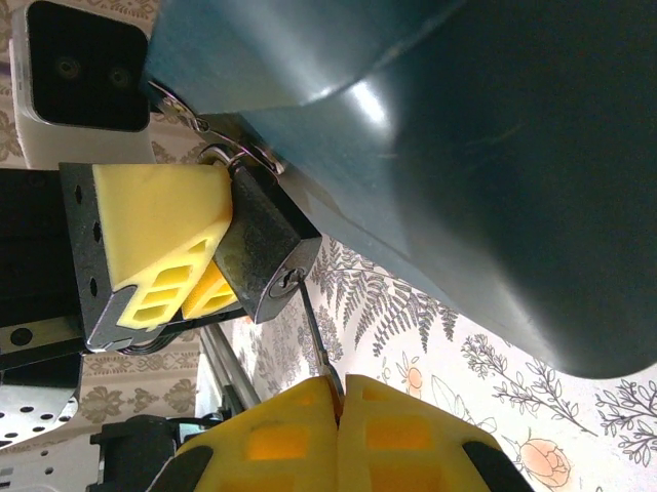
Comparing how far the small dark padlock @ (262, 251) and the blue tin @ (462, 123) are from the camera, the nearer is the blue tin.
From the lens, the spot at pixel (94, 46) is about 15.2 cm away.
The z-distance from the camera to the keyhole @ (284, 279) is 10.0 cm.
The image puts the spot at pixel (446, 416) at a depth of 7.1 cm.
